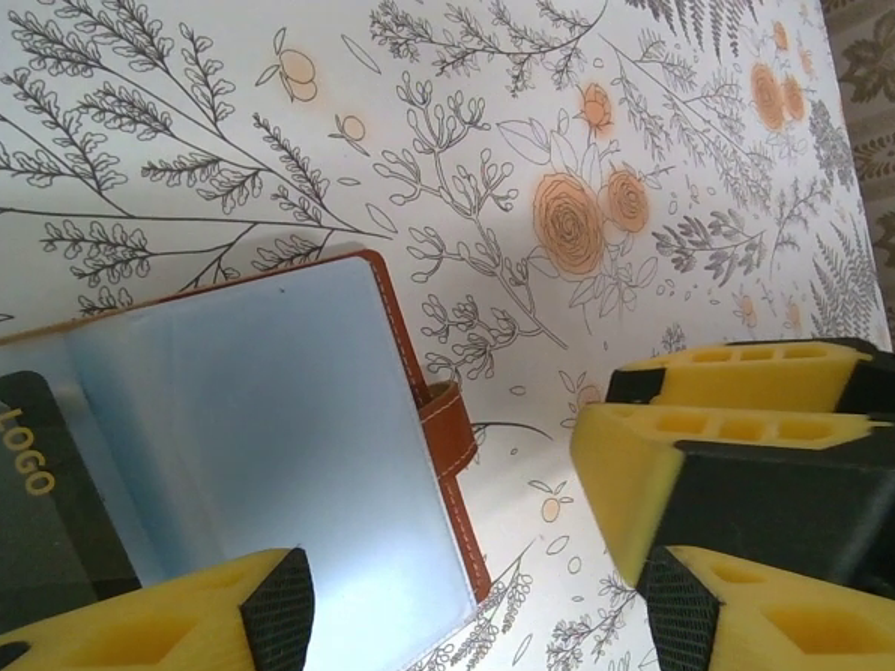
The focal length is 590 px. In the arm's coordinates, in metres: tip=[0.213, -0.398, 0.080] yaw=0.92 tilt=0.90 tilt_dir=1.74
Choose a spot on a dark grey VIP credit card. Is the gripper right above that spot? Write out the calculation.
Dark grey VIP credit card: pixel (54, 556)
Going straight down, the gripper lands at: (339, 544)
Offset right in the image ~ -0.052 m
Offset up in the image ~ 0.003 m
Image right, in the arm's axes = (cos(yaw), sin(yaw)) = (cos(0.92), sin(0.92)) = (0.606, 0.796)
Image up, in the arm's axes = (-sin(yaw), cos(yaw)) = (-0.796, 0.606)
Move = offset right * image right + offset up * image up = -0.052 * (0.606, 0.796) + 0.003 * (-0.796, 0.606) = (-0.034, -0.040) m
New position = tip + move = (0.213, -0.398) + (-0.034, -0.040) = (0.179, -0.438) m
Length of the move = sqrt((-0.034)**2 + (-0.040)**2) = 0.052 m
Lined up (within 0.02 m)? 0.052 >= 0.02, so no
